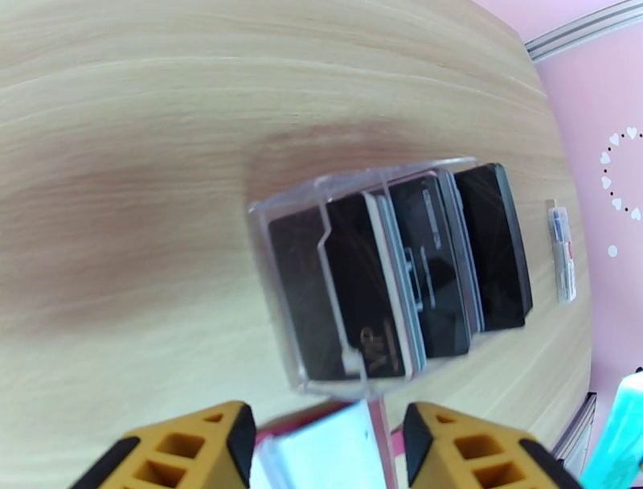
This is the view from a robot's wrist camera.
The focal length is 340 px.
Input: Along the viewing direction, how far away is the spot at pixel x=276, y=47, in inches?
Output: About 7.5 in from the camera.
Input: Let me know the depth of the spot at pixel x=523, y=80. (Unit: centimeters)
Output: 39.1 cm, roughly.
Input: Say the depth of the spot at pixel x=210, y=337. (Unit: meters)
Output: Close to 0.157 m.
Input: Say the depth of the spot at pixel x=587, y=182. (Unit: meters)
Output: Depth: 0.475 m.
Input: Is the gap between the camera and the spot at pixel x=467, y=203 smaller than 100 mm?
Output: No.
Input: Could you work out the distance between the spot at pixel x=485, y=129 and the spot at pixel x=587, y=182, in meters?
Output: I'd say 0.380 m.
